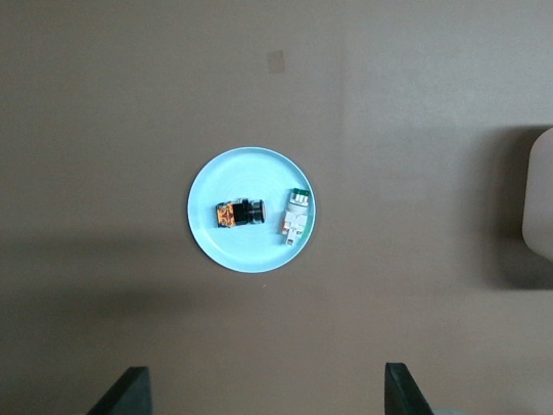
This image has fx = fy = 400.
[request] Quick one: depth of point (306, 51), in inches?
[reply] 22.2
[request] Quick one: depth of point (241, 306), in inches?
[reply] 24.2
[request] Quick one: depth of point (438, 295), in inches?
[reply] 24.0
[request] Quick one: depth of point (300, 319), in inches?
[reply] 24.3
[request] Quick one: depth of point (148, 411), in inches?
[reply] 5.8
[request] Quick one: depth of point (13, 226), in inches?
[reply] 23.6
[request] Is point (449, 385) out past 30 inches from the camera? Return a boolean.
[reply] False
